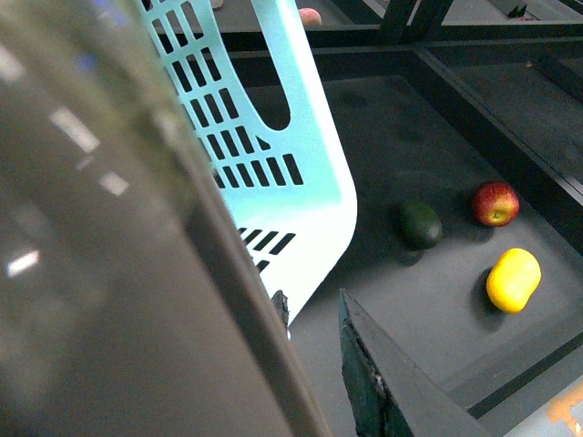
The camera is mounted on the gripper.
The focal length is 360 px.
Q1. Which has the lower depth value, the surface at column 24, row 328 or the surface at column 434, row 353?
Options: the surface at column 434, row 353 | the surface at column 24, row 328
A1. the surface at column 24, row 328

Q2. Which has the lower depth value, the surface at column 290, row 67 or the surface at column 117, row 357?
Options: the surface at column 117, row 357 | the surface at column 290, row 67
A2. the surface at column 117, row 357

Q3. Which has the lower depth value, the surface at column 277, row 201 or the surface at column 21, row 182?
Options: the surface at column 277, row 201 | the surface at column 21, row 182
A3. the surface at column 21, row 182

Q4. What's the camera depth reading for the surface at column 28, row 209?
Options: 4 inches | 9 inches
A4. 4 inches

